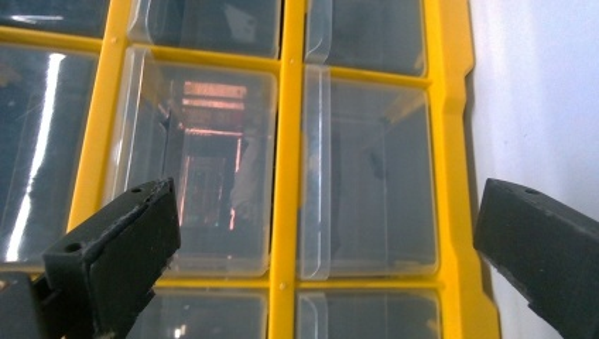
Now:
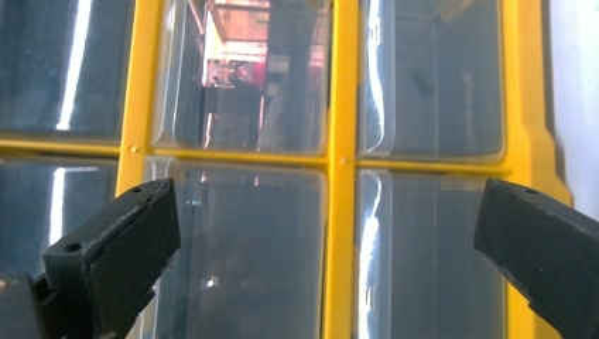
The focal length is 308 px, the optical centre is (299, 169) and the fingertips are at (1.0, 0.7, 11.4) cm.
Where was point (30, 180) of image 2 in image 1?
out of view
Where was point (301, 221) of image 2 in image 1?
out of view
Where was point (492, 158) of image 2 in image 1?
[429, 269]
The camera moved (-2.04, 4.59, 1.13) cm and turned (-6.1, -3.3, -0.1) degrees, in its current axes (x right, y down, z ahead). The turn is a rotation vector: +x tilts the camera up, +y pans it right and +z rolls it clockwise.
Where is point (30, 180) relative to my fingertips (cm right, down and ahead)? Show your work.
Same point in image 1: out of view, so can't triangulate
Depth ≈ 14.4 cm
Right of the camera = (x - centre x) × depth / focal length = (30 - 299) × 14.4 / 308 = -12.6 cm
Down from the camera = (y - centre y) × depth / focal length = (180 - 169) × 14.4 / 308 = 0.5 cm
Offset = (right, down, depth) - fingertips = (-12.6, 0.5, 14.4) - (1.0, 0.7, 11.4) = (-13.6, -0.2, 3.0) cm
Between the fingers? no
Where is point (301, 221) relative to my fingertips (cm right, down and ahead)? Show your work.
Same point in image 1: out of view, so can't triangulate
Depth ≈ 14.9 cm
Right of the camera = (x - centre x) × depth / focal length = (301 - 299) × 14.9 / 308 = 0.1 cm
Down from the camera = (y - centre y) × depth / focal length = (221 - 169) × 14.9 / 308 = 2.5 cm
Offset = (right, down, depth) - fingertips = (0.1, 2.5, 14.9) - (1.0, 0.7, 11.4) = (-0.9, 1.8, 3.5) cm
Between the fingers? no
